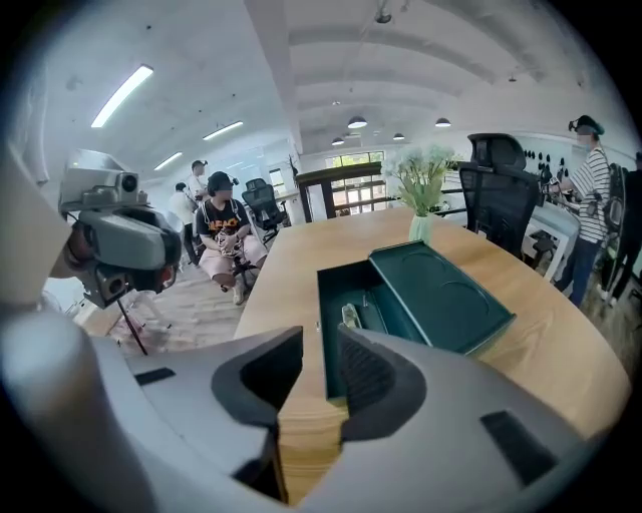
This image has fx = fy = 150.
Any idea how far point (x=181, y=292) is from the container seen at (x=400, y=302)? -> 2950 millimeters.
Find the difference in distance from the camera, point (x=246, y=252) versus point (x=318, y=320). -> 997 millimeters.
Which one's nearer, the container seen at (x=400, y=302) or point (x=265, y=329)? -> The container seen at (x=400, y=302).
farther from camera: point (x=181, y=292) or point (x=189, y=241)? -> Point (x=189, y=241).
